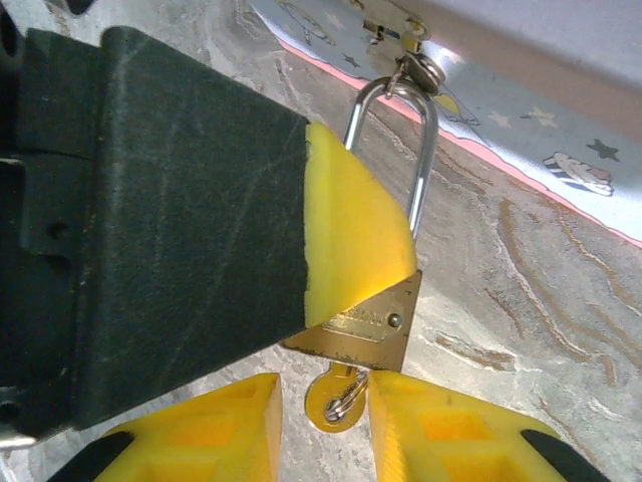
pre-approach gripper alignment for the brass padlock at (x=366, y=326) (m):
right by 0.009, up by 0.016
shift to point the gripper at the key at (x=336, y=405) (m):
right by 0.003, down by 0.009
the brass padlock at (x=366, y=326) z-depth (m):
0.090
